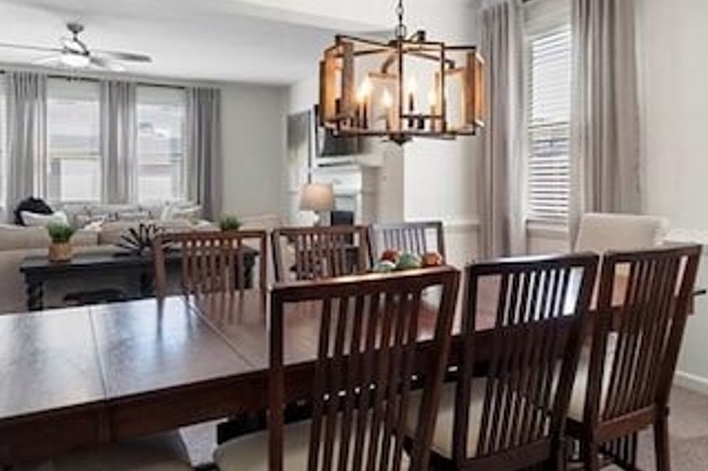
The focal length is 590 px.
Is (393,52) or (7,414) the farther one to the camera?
(393,52)

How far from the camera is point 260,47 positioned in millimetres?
6524

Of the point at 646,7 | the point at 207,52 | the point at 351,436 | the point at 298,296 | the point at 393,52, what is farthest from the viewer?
the point at 207,52

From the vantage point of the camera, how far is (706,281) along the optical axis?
308cm

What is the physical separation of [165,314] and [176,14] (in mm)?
3919

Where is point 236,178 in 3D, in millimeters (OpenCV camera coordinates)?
(-1656, -870, 9081)

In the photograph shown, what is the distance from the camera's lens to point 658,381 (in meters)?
1.98

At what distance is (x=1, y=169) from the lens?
7.82 metres

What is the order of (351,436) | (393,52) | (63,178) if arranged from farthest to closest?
(63,178), (393,52), (351,436)

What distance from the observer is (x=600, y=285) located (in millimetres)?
1740

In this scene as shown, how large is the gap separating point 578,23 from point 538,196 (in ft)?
4.18

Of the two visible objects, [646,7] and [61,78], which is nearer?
[646,7]

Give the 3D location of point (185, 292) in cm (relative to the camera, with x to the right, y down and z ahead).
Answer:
(-69, 23, 271)

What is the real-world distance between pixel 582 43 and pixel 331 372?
10.2ft

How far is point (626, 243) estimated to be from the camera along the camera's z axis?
2.66 metres

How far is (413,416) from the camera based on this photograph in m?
1.90

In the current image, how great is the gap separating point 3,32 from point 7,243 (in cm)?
291

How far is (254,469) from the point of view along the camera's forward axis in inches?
63.2

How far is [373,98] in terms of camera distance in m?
2.11

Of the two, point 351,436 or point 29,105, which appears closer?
point 351,436

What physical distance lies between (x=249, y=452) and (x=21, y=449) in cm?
54

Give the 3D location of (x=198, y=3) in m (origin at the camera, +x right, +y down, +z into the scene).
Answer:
(-0.95, -1.47, 3.81)

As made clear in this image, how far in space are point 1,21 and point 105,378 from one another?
5394 millimetres
